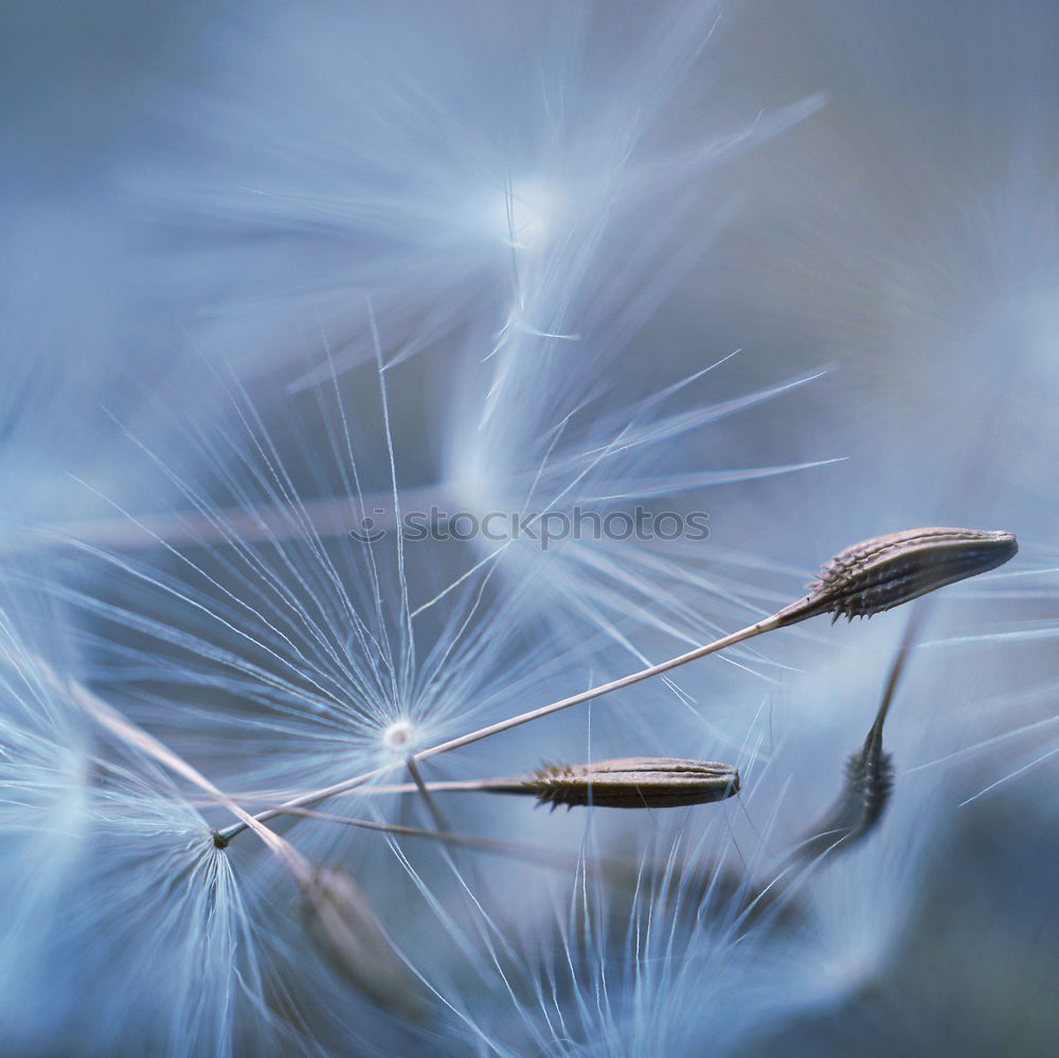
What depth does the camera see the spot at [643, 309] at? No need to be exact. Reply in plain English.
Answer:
The estimated depth of the spot at [643, 309] from the camera is 33 mm.
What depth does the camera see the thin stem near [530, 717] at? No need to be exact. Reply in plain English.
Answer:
The estimated depth of the thin stem near [530, 717] from the camera is 27 mm.
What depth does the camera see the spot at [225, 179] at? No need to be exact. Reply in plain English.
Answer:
The estimated depth of the spot at [225, 179] from the camera is 34 mm.
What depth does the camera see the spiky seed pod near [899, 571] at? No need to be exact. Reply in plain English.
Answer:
The estimated depth of the spiky seed pod near [899, 571] from the camera is 26 mm.
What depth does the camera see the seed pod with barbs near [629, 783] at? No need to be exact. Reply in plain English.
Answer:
The estimated depth of the seed pod with barbs near [629, 783] from the camera is 25 mm.
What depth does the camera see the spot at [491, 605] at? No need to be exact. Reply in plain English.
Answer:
The estimated depth of the spot at [491, 605] from the camera is 30 mm.
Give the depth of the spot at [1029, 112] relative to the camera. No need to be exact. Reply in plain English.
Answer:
The distance between the camera and the spot at [1029, 112] comes out to 34 mm.
